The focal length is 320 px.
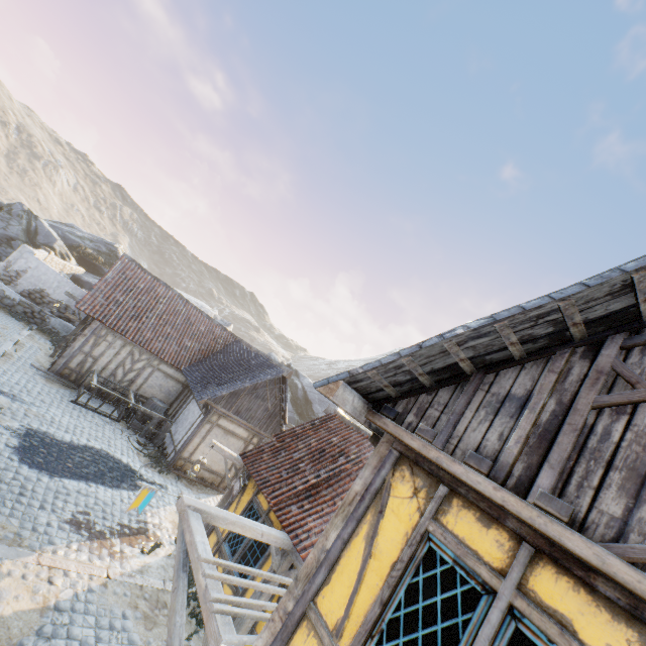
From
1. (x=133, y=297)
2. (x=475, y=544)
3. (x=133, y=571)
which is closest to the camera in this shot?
(x=475, y=544)

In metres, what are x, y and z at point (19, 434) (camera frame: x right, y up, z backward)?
(-8.77, -3.23, -9.34)

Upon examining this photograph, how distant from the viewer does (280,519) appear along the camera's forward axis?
25.2ft

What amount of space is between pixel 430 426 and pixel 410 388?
501 millimetres

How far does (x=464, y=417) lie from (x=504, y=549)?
1.09 meters

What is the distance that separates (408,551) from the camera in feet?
10.00

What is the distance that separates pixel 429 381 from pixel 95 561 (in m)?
8.67

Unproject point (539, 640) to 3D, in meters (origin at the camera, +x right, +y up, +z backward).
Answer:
(1.49, -2.19, -2.22)

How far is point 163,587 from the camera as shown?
7793 mm

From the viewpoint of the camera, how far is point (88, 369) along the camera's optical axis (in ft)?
47.8

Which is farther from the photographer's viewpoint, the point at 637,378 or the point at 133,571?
the point at 133,571

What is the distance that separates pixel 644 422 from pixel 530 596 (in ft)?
5.00

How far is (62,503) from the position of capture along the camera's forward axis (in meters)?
8.11

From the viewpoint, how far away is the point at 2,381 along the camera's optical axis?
11.2 m

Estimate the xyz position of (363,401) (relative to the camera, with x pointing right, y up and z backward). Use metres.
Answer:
(0.50, -0.96, -3.98)

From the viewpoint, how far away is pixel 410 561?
9.90 feet

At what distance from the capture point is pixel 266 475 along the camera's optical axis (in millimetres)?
9258

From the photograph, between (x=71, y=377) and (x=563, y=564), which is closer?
(x=563, y=564)

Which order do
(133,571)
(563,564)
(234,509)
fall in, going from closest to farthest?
(563,564) → (133,571) → (234,509)

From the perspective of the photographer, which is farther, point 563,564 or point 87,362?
point 87,362

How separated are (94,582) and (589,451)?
9.25m

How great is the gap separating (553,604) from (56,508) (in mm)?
10167

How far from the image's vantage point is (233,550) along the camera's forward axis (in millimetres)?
8633
